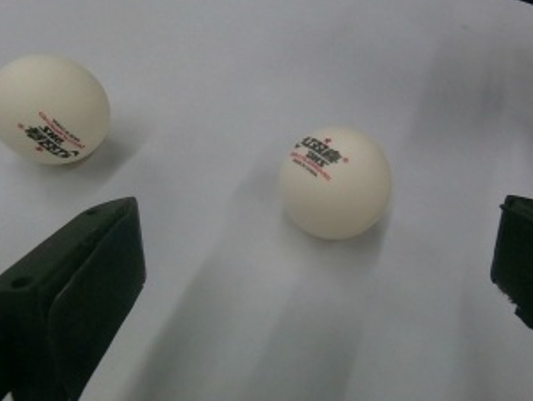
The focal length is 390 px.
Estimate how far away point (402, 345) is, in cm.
12.7
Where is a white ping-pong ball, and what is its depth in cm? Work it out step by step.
Location: (50, 112)
Edges: (48, 55), (48, 164)
Apparent span = 164 - 55 = 109 px
True span: about 3.8 cm
Depth = focal length * true span / apparent span = 390 * 3.8 / 109 = 13.6 cm
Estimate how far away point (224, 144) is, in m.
0.173
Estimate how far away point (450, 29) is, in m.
0.274
